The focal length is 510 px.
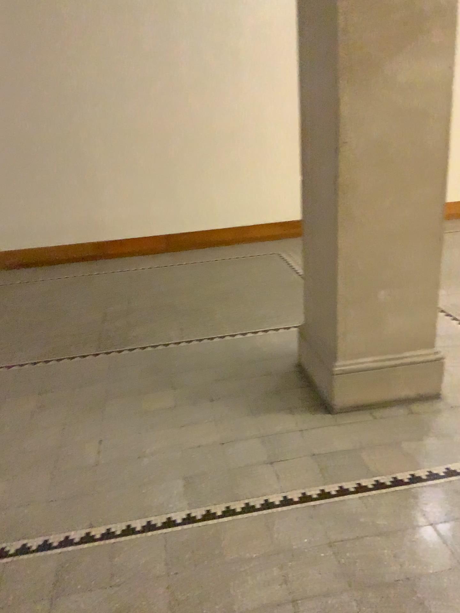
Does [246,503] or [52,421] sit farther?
[52,421]

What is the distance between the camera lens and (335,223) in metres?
2.37

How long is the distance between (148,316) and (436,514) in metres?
2.76

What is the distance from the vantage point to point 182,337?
374 centimetres

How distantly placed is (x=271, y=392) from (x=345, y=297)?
2.51ft

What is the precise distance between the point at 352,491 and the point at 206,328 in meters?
1.96

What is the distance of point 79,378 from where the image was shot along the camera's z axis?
3250 mm

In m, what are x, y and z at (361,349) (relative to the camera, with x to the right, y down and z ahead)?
(0.69, 0.26, 2.62)

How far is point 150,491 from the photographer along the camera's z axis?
2.21 meters

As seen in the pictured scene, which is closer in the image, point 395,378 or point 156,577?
point 156,577

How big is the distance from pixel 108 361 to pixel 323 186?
1.90 m

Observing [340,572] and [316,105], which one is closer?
[340,572]

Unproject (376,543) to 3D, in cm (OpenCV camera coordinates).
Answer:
(54, 89, 186)

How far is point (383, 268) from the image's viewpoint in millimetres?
2480

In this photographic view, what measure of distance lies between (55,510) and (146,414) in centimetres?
75

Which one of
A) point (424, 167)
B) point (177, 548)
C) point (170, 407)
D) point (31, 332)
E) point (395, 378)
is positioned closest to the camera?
point (177, 548)

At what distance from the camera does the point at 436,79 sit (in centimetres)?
222

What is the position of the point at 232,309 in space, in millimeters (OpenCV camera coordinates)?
(28, 75, 4203)

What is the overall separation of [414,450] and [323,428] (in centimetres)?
44

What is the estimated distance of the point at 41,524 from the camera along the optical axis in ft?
6.82

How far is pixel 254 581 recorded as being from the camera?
5.74 feet

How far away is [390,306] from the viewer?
256cm

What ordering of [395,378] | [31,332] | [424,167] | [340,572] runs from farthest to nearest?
[31,332]
[395,378]
[424,167]
[340,572]
